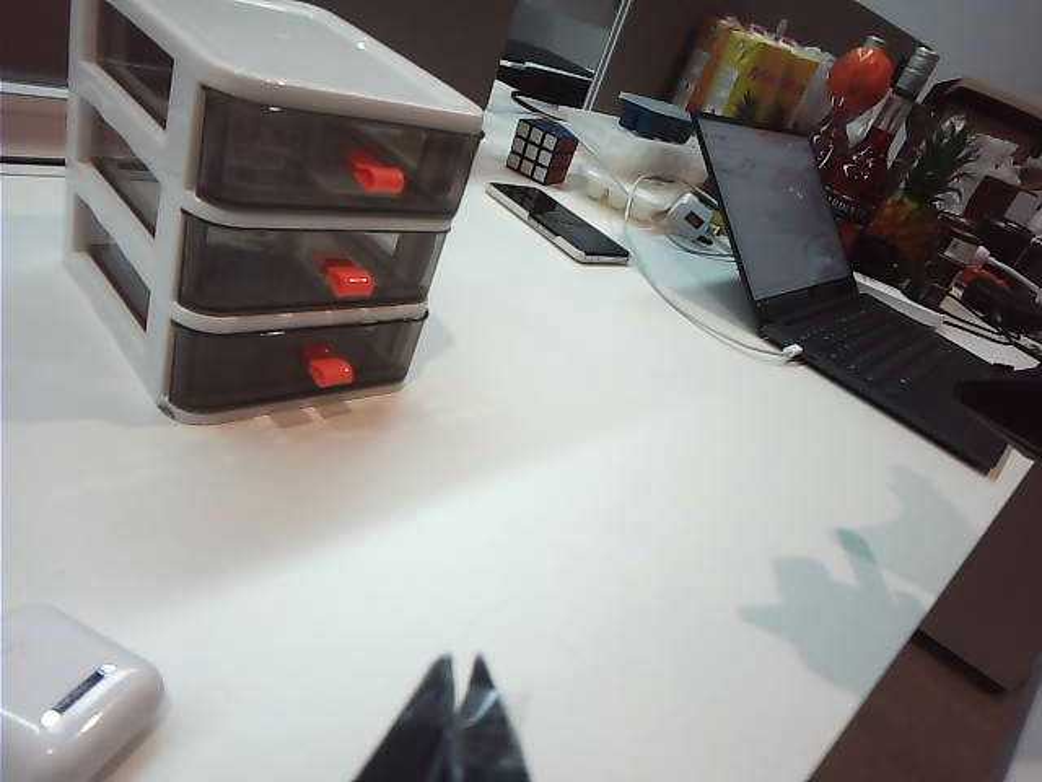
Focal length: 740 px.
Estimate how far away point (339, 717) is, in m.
0.24
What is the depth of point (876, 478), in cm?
52.8
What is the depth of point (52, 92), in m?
0.59
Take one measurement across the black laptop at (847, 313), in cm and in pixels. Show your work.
Real size ≈ 37.5 cm
Edges: (696, 128), (969, 463)
Apparent size = √((969 − 696)² + (463 − 128)²) = 432 px
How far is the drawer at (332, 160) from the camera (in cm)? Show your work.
Real size ≈ 3.7 cm
Edges: (324, 208), (341, 115)
Apparent size = √((341 − 324)² + (208 − 115)²) = 95 px
Distance = focal length × real size / apparent size = 740 × 3.7 / 95 = 28.8 cm
